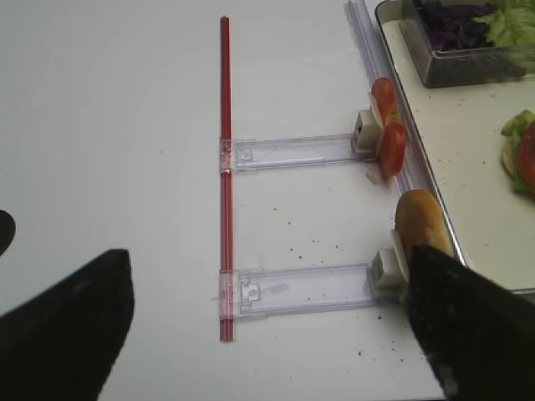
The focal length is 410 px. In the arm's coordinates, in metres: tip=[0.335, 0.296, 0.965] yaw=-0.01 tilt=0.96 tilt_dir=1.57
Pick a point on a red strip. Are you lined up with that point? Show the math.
Red strip: at (227, 236)
Going straight down, the gripper lands at: (272, 380)
Gap right in the picture ≈ -0.037 m
Gap up in the picture ≈ 0.115 m
Picture right, in the arm's axes = (cos(yaw), sin(yaw)) = (cos(-0.01), sin(-0.01)) = (1.000, -0.010)
Picture up, in the arm's axes = (-sin(yaw), cos(yaw)) = (0.010, 1.000)
Move = gap right × picture right + gap up × picture up = -0.037 × (1.000, -0.010) + 0.115 × (0.010, 1.000) = (-0.036, 0.115) m
Goal = tip + move = (0.335, 0.296) + (-0.036, 0.115) = (0.299, 0.411) m
Length of the move = √((-0.036)² + 0.115²) = 0.121 m
Lined up (within 0.02 m)? 0.121 ≥ 0.02, so no
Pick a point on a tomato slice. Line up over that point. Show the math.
Tomato slice: at (394, 137)
Going straight down, the gripper lands at: (272, 380)
Gap right in the picture ≈ 0.105 m
Gap up in the picture ≈ 0.173 m
Picture right, in the arm's axes = (cos(yaw), sin(yaw)) = (cos(-0.01), sin(-0.01)) = (1.000, -0.010)
Picture up, in the arm's axes = (-sin(yaw), cos(yaw)) = (0.010, 1.000)
Move = gap right × picture right + gap up × picture up = 0.105 × (1.000, -0.010) + 0.173 × (0.010, 1.000) = (0.107, 0.172) m
Goal = tip + move = (0.335, 0.296) + (0.107, 0.172) = (0.442, 0.468) m
Length of the move = √(0.107² + 0.172²) = 0.203 m
Already lined up (within 0.02 m)? 0.203 ≥ 0.02, so no
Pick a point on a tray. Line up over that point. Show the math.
Tray: at (460, 120)
Going straight down, the gripper lands at: (272, 380)
Gap right in the picture ≈ 0.196 m
Gap up in the picture ≈ 0.235 m
Picture right, in the arm's axes = (cos(yaw), sin(yaw)) = (cos(-0.01), sin(-0.01)) = (1.000, -0.010)
Picture up, in the arm's axes = (-sin(yaw), cos(yaw)) = (0.010, 1.000)
Move = gap right × picture right + gap up × picture up = 0.196 × (1.000, -0.010) + 0.235 × (0.010, 1.000) = (0.198, 0.233) m
Goal = tip + move = (0.335, 0.296) + (0.198, 0.233) = (0.533, 0.529) m
Length of the move = √(0.198² + 0.233²) = 0.306 m
Already lined up (within 0.02 m)? 0.306 ≥ 0.02, so no
